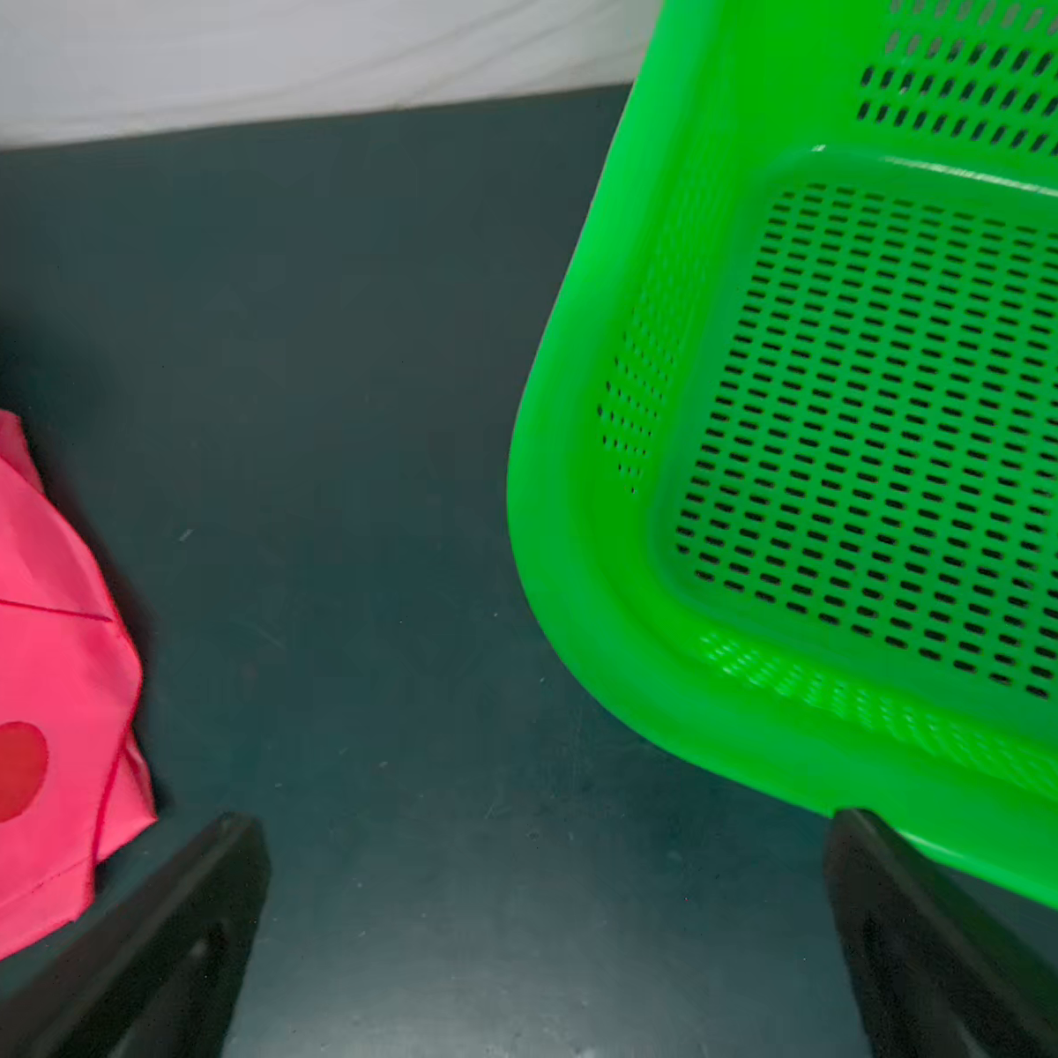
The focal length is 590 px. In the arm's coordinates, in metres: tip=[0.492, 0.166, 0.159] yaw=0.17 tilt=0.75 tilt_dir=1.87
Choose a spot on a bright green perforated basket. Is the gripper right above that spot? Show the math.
Bright green perforated basket: pixel (937, 443)
Going straight down, the gripper lands at: (579, 769)
Offset right in the picture ≈ 0.145 m
Offset up in the picture ≈ 0.116 m
Picture right, in the arm's axes = (cos(yaw), sin(yaw)) = (cos(0.17), sin(0.17)) = (0.986, 0.169)
Picture up, in the arm's axes = (-sin(yaw), cos(yaw)) = (-0.169, 0.986)
Move = offset right × picture right + offset up × picture up = 0.145 × (0.986, 0.169) + 0.116 × (-0.169, 0.986) = (0.123, 0.139) m
New position = tip + move = (0.492, 0.166) + (0.123, 0.139) = (0.615, 0.305) m
Length of the move = √(0.123² + 0.139²) = 0.186 m
Lined up (within 0.02 m)? 0.186 ≥ 0.02, so no
